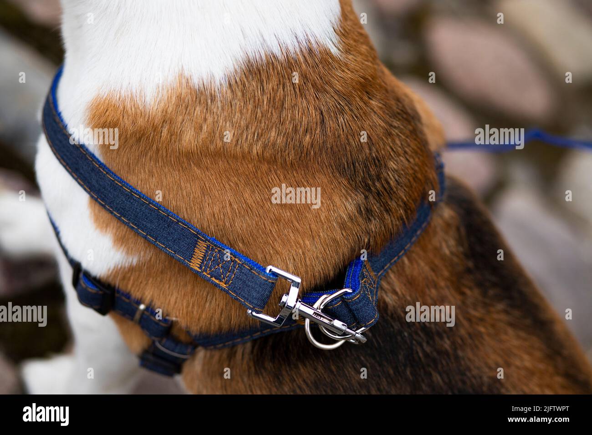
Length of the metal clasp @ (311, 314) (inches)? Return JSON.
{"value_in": 2.5}
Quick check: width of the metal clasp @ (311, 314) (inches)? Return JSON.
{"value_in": 1.2}
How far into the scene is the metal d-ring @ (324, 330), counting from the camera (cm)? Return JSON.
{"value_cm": 39.6}
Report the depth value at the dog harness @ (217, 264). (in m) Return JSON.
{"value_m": 0.387}
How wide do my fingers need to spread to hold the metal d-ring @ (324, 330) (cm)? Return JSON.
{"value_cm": 2.9}
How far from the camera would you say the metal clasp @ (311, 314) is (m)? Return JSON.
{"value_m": 0.388}
